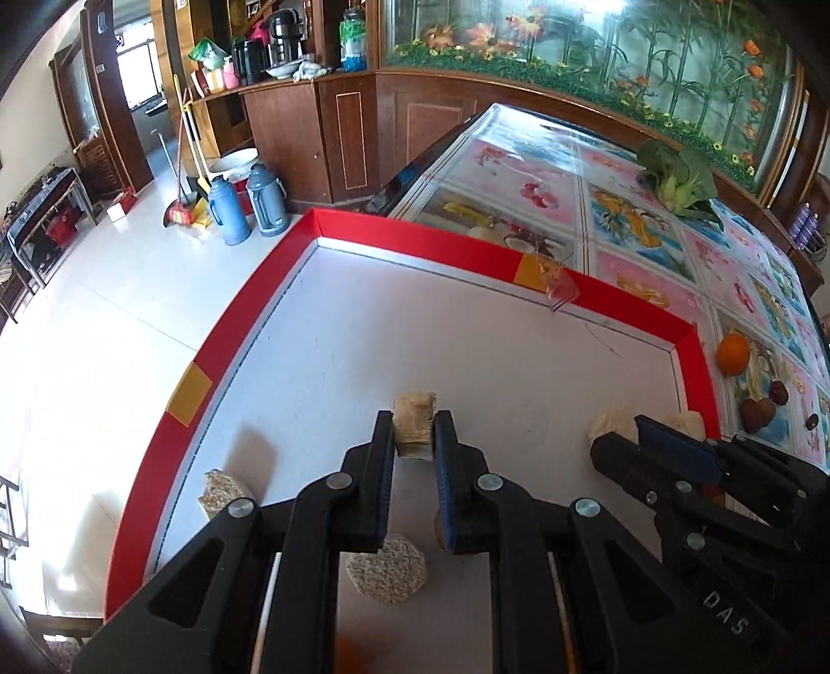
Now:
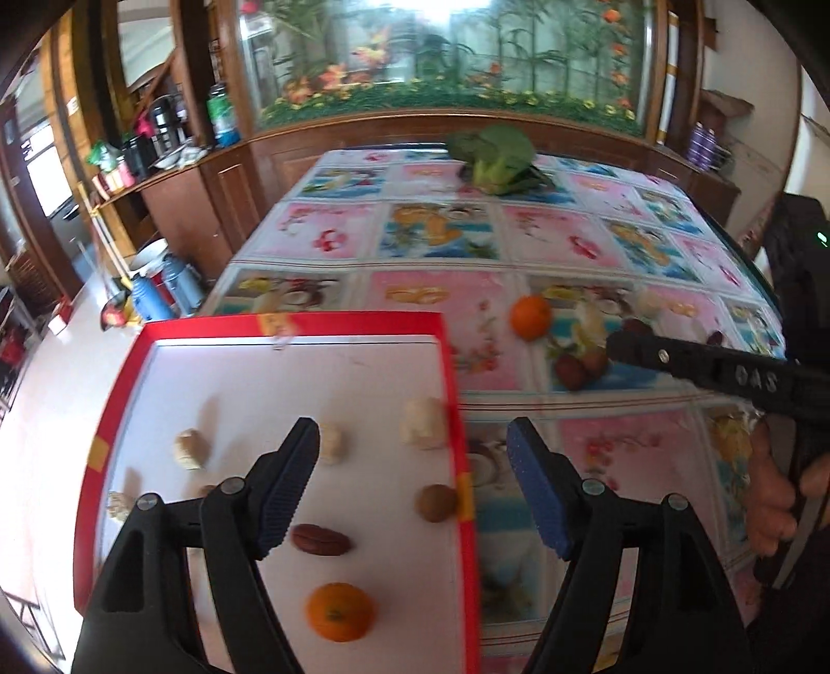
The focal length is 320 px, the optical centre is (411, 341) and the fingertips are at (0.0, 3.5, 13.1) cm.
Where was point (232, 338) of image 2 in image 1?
[462, 271]
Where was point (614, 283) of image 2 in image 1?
[764, 342]
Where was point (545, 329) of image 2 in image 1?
[743, 370]
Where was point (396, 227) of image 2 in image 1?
[602, 210]
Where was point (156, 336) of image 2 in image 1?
[323, 232]
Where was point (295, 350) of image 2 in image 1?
[550, 315]
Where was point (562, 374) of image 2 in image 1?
[748, 415]
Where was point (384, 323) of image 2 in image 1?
[643, 317]
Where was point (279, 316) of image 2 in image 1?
[554, 267]
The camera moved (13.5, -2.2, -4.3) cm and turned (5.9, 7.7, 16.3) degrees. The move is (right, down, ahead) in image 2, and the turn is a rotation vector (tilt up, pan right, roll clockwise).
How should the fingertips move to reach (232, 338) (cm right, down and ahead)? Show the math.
In image 1: (462, 271)
Lens distortion: too large to triangulate
Estimated depth ≈ 22.4 cm
Right of the camera ≈ -14.1 cm
Down from the camera ≈ -0.3 cm
Offset = (right, down, depth) - fingertips = (-14.1, -0.3, 22.4) - (0.0, 3.5, 13.1) = (-14.1, -3.8, 9.3) cm
Between the fingers? no
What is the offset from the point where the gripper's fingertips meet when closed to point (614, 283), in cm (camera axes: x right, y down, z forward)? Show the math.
In image 1: (764, 342)
Lens distortion: too large to triangulate
Estimated depth ≈ 27.2 cm
Right of the camera ≈ 20.5 cm
Down from the camera ≈ -5.9 cm
Offset = (right, down, depth) - fingertips = (20.5, -5.9, 27.2) - (0.0, 3.5, 13.1) = (20.5, -9.4, 14.1) cm
Between the fingers? no
